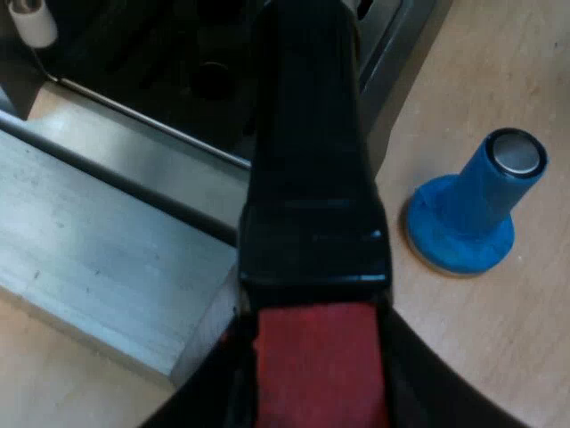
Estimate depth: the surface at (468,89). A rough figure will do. 31 centimeters.
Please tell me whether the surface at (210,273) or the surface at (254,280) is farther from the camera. The surface at (210,273).
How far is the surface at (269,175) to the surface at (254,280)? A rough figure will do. 2 centimeters.
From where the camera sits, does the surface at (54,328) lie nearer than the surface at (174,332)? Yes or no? No.
